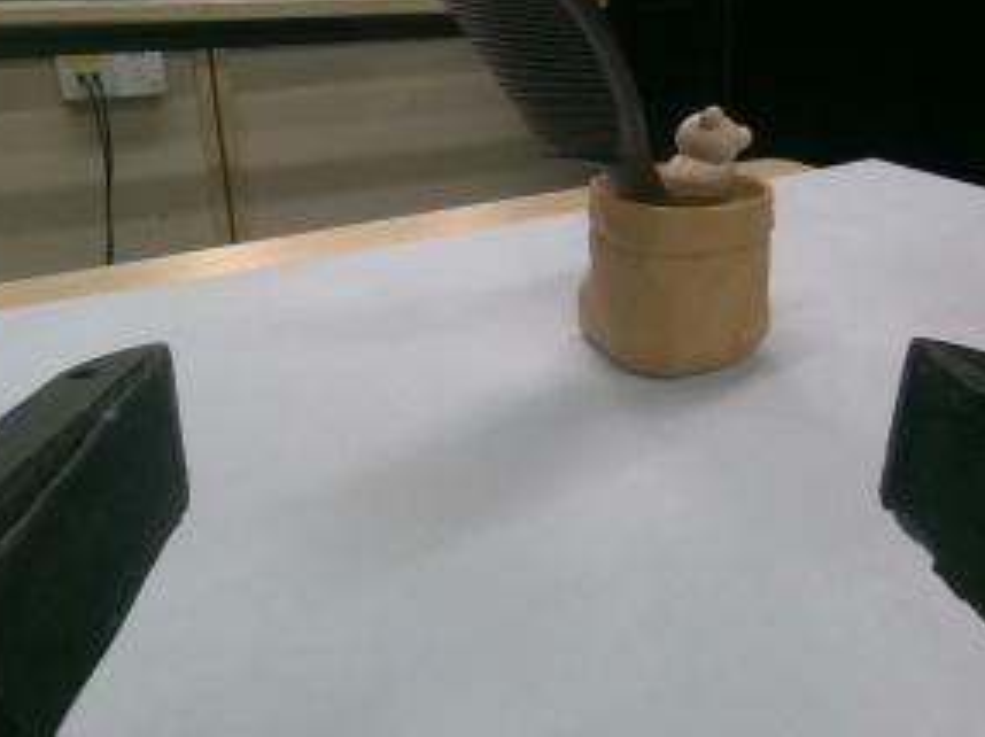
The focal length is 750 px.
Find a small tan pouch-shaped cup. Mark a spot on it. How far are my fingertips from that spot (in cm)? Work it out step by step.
Where the fingertips would meet: pixel (522, 373), depth ≈ 11.4 cm
Small tan pouch-shaped cup: pixel (673, 287), depth ≈ 30.3 cm
Forward = object depth - fingertip depth = 30.3 - 11.4 = 18.9 cm
Right of the fingertips ≈ 7.7 cm
Down from the fingertips ≈ -2.2 cm
Distance = sqrt(forward^2 + right^2 + down^2) = sqrt(18.9^2 + 7.7^2 + (-2.2)^2) = 20.5 cm
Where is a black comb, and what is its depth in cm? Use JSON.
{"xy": [525, 12], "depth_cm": 23.1}
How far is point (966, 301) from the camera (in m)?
0.400
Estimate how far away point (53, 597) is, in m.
0.065
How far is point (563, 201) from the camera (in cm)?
61.4
